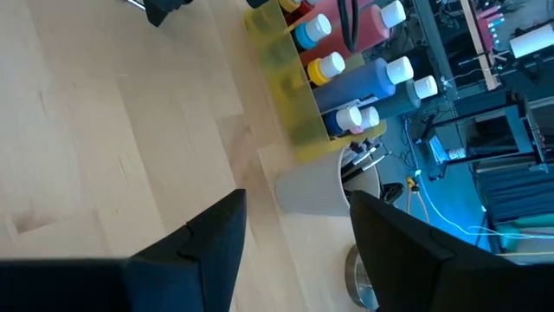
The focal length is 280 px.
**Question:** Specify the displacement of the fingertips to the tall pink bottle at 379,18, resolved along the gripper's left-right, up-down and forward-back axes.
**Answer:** Right 0.128 meters, up 0.094 meters and forward 0.319 meters.

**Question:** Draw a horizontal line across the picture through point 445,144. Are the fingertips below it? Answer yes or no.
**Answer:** Yes.

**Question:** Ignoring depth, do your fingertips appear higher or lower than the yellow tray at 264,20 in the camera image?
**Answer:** Lower.

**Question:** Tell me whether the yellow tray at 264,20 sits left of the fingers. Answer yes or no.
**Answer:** Yes.

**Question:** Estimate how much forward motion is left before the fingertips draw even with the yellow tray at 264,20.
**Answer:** Approximately 0.312 meters.

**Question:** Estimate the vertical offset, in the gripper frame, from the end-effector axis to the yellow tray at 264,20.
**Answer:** Up 0.090 meters.

